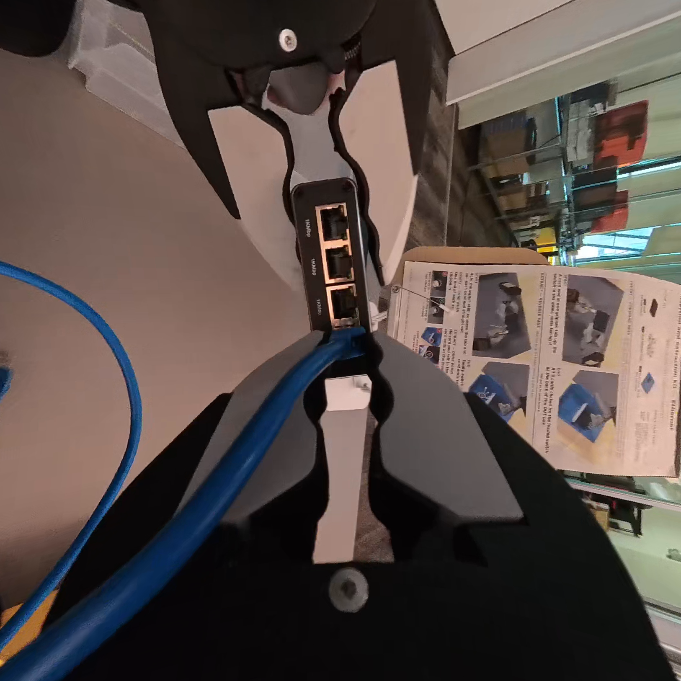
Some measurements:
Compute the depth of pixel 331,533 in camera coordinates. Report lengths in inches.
25.0 in
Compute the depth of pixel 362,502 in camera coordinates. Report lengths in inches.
79.8 in
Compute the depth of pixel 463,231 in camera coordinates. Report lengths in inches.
137.7 in
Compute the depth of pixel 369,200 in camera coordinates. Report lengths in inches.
6.0 in
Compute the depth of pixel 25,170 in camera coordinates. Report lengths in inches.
11.8 in
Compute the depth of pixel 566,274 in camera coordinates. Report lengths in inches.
18.5 in
